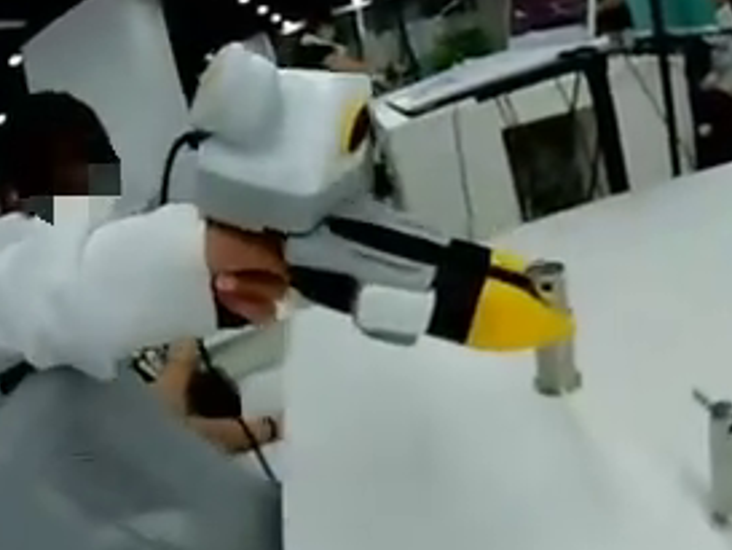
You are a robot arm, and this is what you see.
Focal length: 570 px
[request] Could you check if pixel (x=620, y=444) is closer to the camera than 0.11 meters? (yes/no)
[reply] No.
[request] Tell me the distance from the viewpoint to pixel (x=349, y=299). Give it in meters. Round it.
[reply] 0.24 meters.
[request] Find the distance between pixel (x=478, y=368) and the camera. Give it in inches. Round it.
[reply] 15 inches.
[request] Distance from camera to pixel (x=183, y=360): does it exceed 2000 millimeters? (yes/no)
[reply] No.
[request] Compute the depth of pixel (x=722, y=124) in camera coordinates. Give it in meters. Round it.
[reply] 1.95 meters.
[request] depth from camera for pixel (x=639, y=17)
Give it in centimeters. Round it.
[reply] 169 centimeters.
